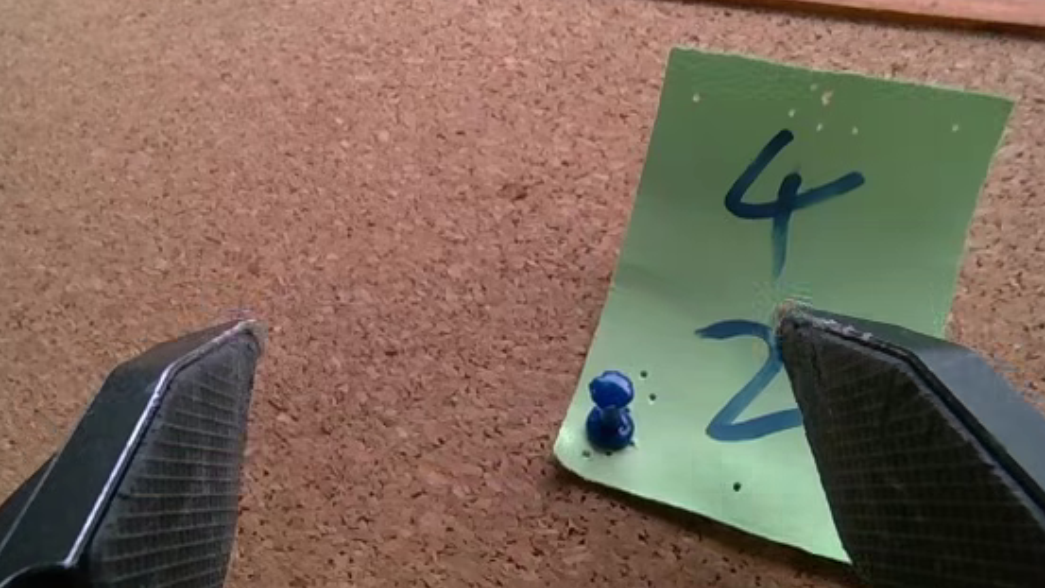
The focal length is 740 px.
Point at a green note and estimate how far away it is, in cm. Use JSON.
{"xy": [875, 161], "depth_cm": 11.7}
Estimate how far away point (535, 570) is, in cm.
10.6
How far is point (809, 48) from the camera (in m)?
0.162
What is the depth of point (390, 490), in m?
0.117
